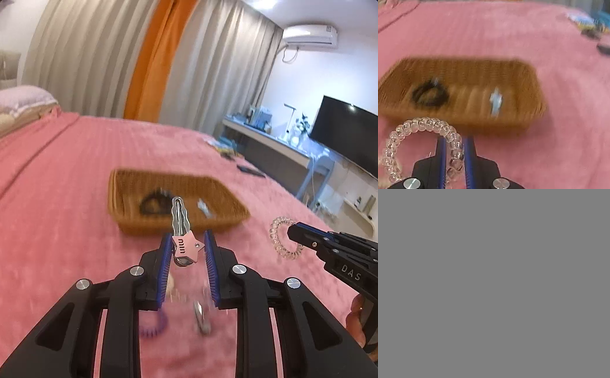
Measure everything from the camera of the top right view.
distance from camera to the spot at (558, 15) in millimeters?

1092 millimetres

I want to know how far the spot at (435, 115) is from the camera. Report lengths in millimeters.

285 millimetres

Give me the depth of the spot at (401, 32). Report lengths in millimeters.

784 millimetres

